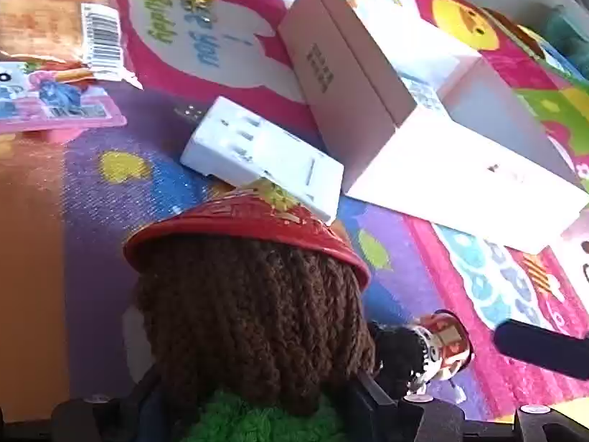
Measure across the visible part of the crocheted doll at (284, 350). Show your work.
Physical size ~ 5.4 cm
Edge pixels: (156, 364), (372, 342)
Size in pixels = sqrt((372 - 156)**2 + (364 - 342)**2) = 217 px
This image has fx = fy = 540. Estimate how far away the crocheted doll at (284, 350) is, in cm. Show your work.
Distance from the camera = focal length * physical size / size in pixels = 540 * 5.4 / 217 = 13.4 cm
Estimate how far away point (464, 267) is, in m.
0.318
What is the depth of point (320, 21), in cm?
35.8
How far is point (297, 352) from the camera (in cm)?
12.2
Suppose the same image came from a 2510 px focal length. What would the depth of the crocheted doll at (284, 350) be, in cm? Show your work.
Distance from the camera = focal length * physical size / size in pixels = 2510 * 5.4 / 217 = 62.5 cm
